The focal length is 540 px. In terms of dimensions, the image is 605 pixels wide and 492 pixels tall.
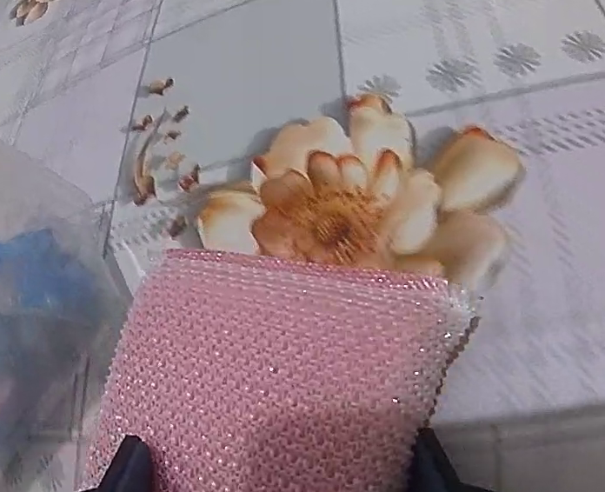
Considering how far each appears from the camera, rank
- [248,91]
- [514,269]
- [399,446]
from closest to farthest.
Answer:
[399,446]
[514,269]
[248,91]

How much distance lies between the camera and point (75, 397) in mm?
172

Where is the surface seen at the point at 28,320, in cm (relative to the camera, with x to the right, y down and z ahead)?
(-8.0, 2.0, 14.0)

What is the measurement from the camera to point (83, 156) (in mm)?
233

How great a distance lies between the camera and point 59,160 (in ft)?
0.794

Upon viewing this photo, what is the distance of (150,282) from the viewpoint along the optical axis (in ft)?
0.458

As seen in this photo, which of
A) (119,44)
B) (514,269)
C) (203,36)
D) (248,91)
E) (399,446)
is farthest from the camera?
(119,44)

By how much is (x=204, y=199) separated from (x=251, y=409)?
9.5 centimetres

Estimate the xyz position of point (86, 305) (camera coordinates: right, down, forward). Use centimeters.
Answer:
(-7.0, 1.8, 16.4)

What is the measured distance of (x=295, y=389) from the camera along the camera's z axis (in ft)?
0.359

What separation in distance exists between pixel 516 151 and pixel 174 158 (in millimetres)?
126

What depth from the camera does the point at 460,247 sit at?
0.140m

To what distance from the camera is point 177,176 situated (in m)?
0.198

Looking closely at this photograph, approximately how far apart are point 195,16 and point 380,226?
0.542ft

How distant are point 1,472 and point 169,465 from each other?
115 millimetres

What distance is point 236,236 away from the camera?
0.567 feet

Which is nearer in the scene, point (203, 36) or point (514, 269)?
point (514, 269)

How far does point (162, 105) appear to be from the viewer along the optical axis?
0.223 m

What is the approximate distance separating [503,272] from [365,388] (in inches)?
2.04

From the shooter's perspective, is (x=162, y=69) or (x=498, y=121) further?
(x=162, y=69)

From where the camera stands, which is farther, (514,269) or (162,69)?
(162,69)

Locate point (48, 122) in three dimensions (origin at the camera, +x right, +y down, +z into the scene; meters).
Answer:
(-0.138, -0.072, 0.266)

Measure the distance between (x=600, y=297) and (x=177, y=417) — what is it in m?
0.106
